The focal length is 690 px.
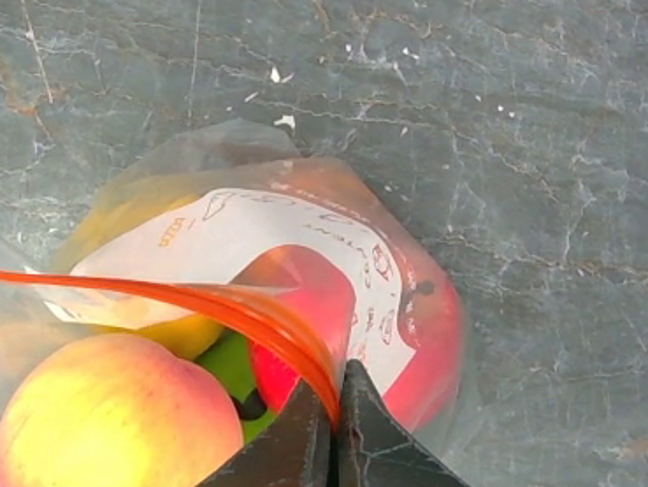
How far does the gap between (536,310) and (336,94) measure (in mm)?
162

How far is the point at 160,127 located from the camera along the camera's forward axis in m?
0.366

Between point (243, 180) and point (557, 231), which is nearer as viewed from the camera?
point (243, 180)

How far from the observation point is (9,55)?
1.184 ft

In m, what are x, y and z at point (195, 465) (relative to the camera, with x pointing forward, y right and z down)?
(0.219, -0.042, 0.072)

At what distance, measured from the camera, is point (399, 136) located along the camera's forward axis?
1.236 ft

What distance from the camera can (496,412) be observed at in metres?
0.375

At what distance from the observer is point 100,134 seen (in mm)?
363

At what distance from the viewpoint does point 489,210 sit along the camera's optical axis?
37.9 centimetres

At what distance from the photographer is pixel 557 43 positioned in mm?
387

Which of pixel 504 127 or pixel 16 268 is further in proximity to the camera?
pixel 504 127

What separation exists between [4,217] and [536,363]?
11.63 inches

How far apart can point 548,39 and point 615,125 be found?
0.061 meters

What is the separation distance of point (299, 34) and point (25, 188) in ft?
0.539

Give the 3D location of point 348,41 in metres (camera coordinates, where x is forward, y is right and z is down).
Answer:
(0.376, 0.014, -0.108)

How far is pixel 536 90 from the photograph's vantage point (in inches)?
15.14

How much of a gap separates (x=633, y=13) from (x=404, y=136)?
0.151m

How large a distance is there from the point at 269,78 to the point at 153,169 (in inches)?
3.07

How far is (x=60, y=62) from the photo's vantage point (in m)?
0.363

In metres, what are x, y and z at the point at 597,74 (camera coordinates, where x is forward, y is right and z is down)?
(0.388, 0.155, -0.095)
